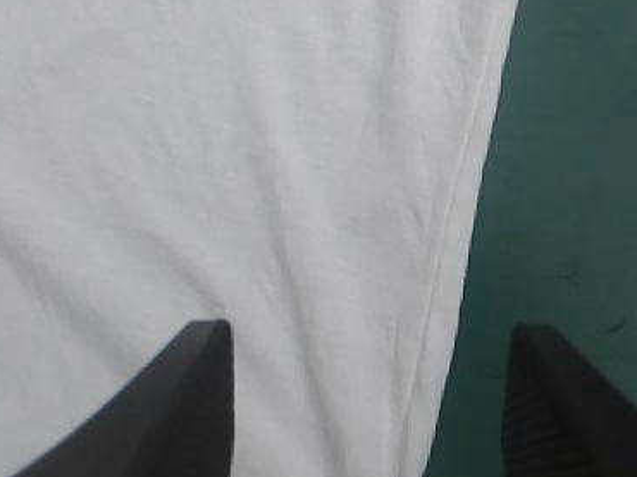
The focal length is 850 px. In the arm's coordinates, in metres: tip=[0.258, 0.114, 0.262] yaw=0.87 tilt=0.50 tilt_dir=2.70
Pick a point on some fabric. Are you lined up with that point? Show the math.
Fabric: pixel (157, 45)
Going straight down, the gripper lands at: (428, 314)
Error right in the image ≈ -0.099 m
Error up in the image ≈ 0.094 m
Image right, in the arm's axes = (cos(yaw), sin(yaw)) = (cos(0.87), sin(0.87)) = (0.645, 0.764)
Image up, in the arm's axes = (-sin(yaw), cos(yaw)) = (-0.764, 0.645)
Move = error right * image right + error up * image up = -0.099 * (0.645, 0.764) + 0.094 * (-0.764, 0.645) = (-0.136, -0.015) m
Target = tip + move = (0.258, 0.114) + (-0.136, -0.015) = (0.122, 0.099) m
Length of the move = sqrt((-0.136)^2 + (-0.015)^2) = 0.137 m
Lined up (within 0.02 m)? 0.137 >= 0.02, so no
